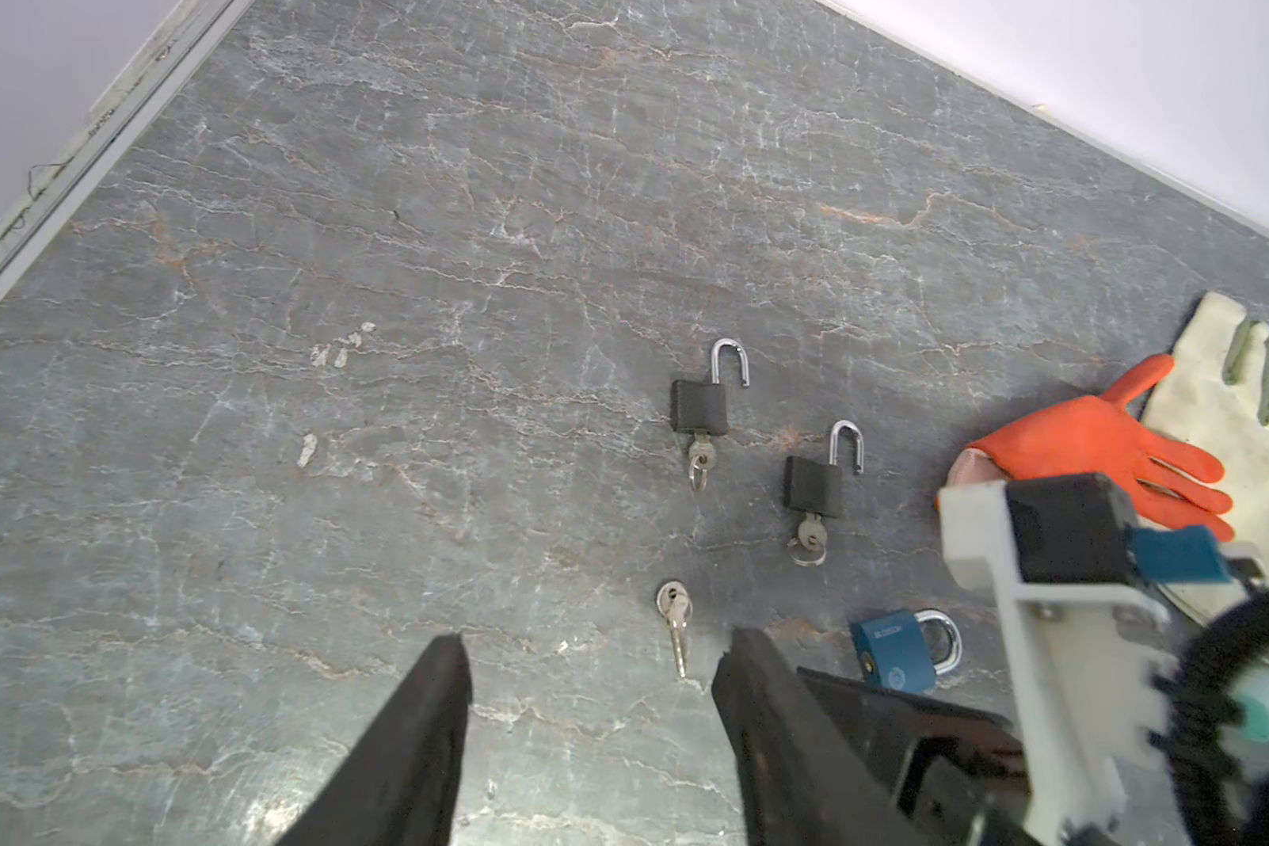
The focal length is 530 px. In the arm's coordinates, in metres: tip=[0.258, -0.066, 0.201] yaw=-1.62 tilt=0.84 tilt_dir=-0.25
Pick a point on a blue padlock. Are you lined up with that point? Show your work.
Blue padlock: at (898, 665)
Going straight down, the gripper lands at: (498, 608)
Error right in the image ≈ 0.213 m
Error up in the image ≈ -0.030 m
Image right, in the arm's axes = (cos(yaw), sin(yaw)) = (cos(-1.62), sin(-1.62)) = (-0.049, -0.999)
Image up, in the arm's axes = (-sin(yaw), cos(yaw)) = (0.999, -0.049)
Move = error right × image right + error up × image up = 0.213 × (-0.049, -0.999) + (-0.030) × (0.999, -0.049) = (-0.040, -0.211) m
New position = tip + move = (0.258, -0.066) + (-0.040, -0.211) = (0.218, -0.277) m
Distance to move = √((-0.040)² + (-0.211)²) = 0.215 m
Lined up (within 0.02 m)? 0.215 ≥ 0.02, so no
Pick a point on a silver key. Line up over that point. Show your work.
Silver key: at (671, 596)
Going straight down, the gripper lands at: (498, 608)
Error right in the image ≈ 0.092 m
Error up in the image ≈ 0.005 m
Image right, in the arm's axes = (cos(yaw), sin(yaw)) = (cos(-1.62), sin(-1.62)) = (-0.049, -0.999)
Image up, in the arm's axes = (-sin(yaw), cos(yaw)) = (0.999, -0.049)
Move = error right × image right + error up × image up = 0.092 × (-0.049, -0.999) + 0.005 × (0.999, -0.049) = (0.000, -0.092) m
New position = tip + move = (0.258, -0.066) + (0.000, -0.092) = (0.258, -0.158) m
Distance to move = √(0.000² + (-0.092)²) = 0.092 m
Lined up to begin with (within 0.02 m)? 0.092 ≥ 0.02, so no
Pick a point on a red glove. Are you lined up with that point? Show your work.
Red glove: at (1083, 435)
Going straight down, the gripper lands at: (498, 608)
Error right in the image ≈ 0.360 m
Error up in the image ≈ 0.091 m
Image right, in the arm's axes = (cos(yaw), sin(yaw)) = (cos(-1.62), sin(-1.62)) = (-0.049, -0.999)
Image up, in the arm's axes = (-sin(yaw), cos(yaw)) = (0.999, -0.049)
Move = error right × image right + error up × image up = 0.360 × (-0.049, -0.999) + 0.091 × (0.999, -0.049) = (0.073, -0.364) m
New position = tip + move = (0.258, -0.066) + (0.073, -0.364) = (0.331, -0.430) m
Distance to move = √(0.073² + (-0.364)²) = 0.371 m
Lined up (within 0.02 m)? 0.371 ≥ 0.02, so no
